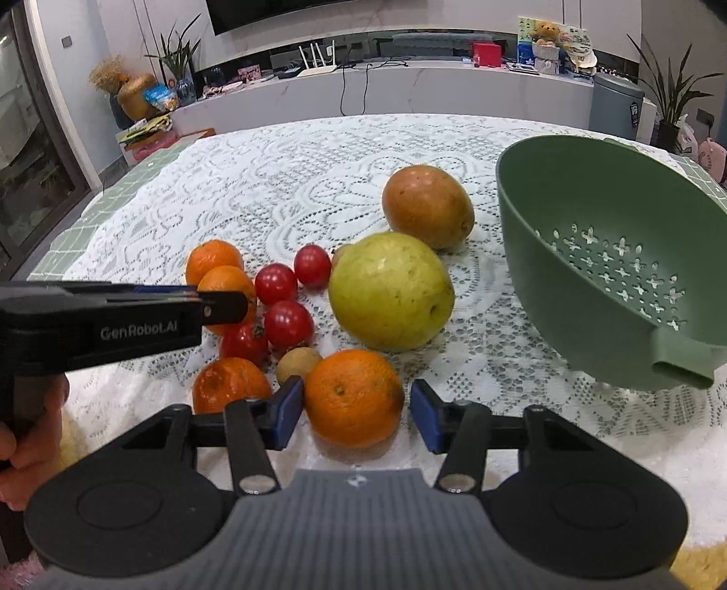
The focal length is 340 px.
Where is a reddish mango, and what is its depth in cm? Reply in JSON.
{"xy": [427, 207], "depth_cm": 21.5}
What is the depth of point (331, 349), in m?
0.206
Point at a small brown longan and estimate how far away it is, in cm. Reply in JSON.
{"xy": [298, 363], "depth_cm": 17.3}
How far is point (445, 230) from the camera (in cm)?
21.9
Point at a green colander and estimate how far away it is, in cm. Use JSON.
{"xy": [604, 253], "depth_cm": 22.7}
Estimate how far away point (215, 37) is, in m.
1.466
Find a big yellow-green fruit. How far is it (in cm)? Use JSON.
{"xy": [390, 290], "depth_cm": 15.8}
